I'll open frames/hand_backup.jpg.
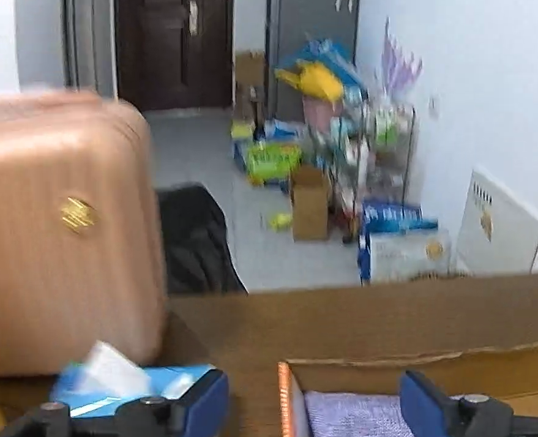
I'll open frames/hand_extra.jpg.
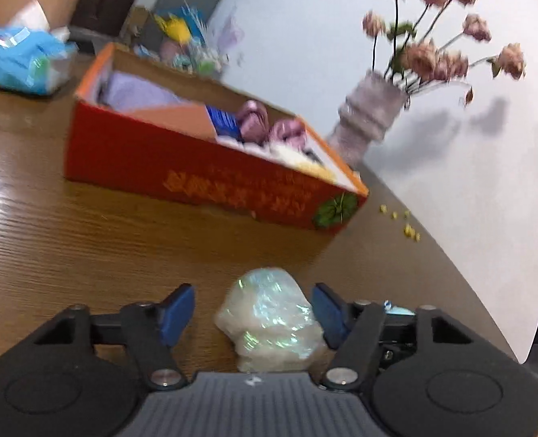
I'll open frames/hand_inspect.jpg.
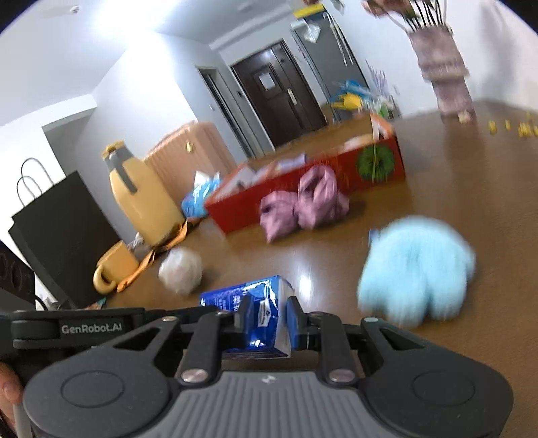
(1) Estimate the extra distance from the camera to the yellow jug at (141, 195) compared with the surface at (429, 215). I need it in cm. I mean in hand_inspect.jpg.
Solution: 36.3 centimetres
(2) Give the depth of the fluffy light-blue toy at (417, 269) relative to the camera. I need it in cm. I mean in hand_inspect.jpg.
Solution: 14.8 centimetres
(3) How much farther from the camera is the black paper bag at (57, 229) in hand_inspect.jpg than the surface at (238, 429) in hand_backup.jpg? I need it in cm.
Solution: 10.2 centimetres
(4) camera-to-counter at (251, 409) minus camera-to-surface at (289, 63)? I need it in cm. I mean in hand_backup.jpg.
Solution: -228.4 centimetres
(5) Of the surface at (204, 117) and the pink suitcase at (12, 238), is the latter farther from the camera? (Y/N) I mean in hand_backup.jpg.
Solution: N
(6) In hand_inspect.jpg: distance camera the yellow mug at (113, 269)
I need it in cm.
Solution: 51.8 centimetres
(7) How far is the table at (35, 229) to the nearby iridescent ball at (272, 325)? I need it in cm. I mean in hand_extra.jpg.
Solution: 16.4 centimetres
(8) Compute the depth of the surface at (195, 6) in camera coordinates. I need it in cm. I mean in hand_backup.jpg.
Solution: 404.6 centimetres
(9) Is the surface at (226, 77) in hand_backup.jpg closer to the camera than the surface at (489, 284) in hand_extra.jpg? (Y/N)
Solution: N
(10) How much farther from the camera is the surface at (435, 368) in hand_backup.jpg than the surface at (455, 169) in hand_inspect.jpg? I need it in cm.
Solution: 8.5 centimetres
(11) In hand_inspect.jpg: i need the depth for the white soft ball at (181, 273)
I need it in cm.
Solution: 31.0 centimetres
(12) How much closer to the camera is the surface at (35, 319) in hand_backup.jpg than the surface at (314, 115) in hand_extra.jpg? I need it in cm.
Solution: 79.3 centimetres
